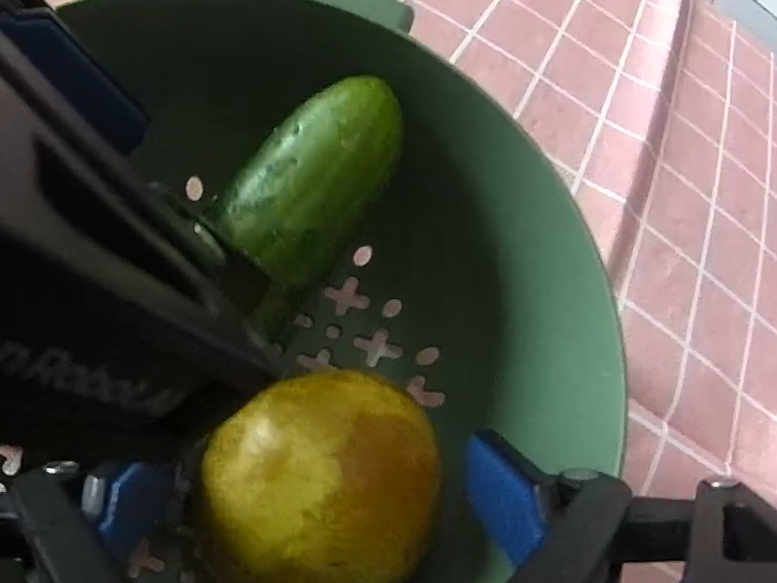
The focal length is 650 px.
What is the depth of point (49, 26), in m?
0.114
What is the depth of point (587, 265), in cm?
15.4
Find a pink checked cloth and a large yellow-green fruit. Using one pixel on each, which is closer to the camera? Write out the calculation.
Pink checked cloth: pixel (754, 239), depth ≈ 28.4 cm
Large yellow-green fruit: pixel (320, 482), depth ≈ 11.3 cm
Compare the depths: 11.3 < 28.4
Closer to the camera: large yellow-green fruit
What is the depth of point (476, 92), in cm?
16.7
